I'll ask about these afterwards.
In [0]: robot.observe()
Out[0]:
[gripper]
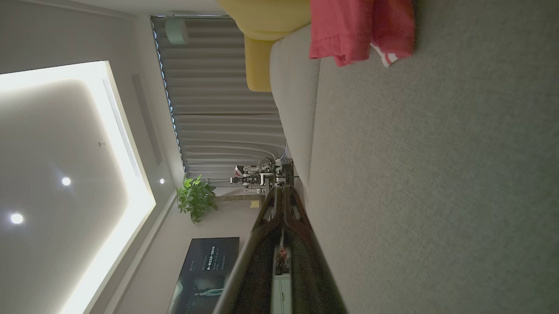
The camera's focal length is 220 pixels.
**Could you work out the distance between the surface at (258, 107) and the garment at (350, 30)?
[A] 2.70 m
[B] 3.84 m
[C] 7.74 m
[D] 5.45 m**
B

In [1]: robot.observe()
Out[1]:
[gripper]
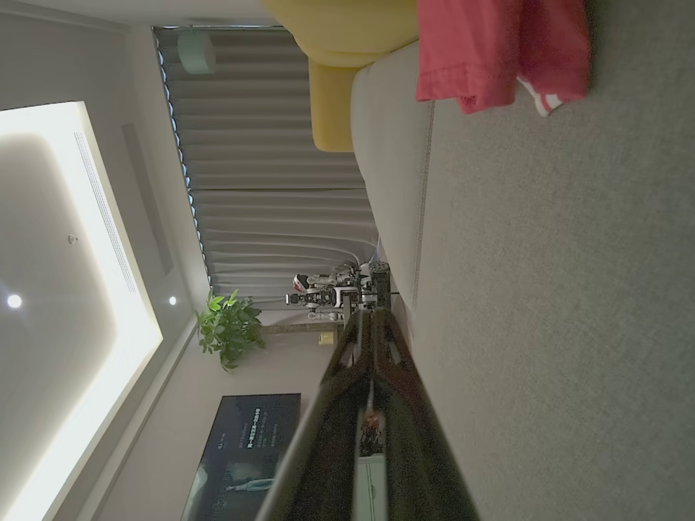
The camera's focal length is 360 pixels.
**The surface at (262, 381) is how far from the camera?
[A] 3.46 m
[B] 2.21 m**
A

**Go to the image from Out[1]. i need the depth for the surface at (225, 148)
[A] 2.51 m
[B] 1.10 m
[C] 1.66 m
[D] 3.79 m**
D

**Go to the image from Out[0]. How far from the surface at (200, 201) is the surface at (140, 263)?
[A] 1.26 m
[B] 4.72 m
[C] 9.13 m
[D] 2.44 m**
A

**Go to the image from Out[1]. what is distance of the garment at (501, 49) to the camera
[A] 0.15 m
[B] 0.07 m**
A

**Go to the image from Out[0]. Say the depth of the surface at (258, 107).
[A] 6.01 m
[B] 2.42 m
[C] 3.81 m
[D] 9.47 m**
C

